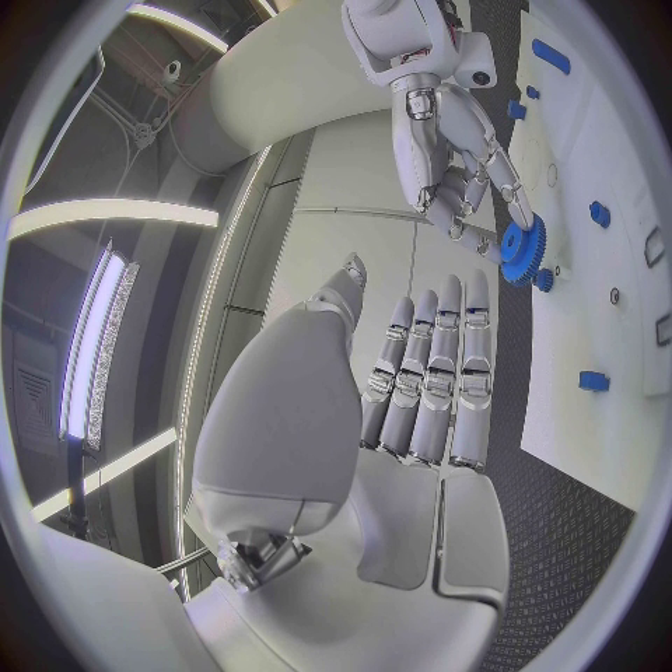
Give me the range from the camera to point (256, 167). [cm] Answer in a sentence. Looking through the camera, point (256, 167) is about 162.8 cm away.
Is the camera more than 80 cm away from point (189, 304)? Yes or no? Yes.
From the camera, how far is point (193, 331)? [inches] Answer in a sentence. From where the picture was taken, point (193, 331) is about 50.7 in away.
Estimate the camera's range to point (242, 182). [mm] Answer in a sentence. Point (242, 182) is at a depth of 1511 mm.
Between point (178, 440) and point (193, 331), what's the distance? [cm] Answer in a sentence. The vector from point (178, 440) to point (193, 331) has a length of 77.2 cm.
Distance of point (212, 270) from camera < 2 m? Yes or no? Yes.
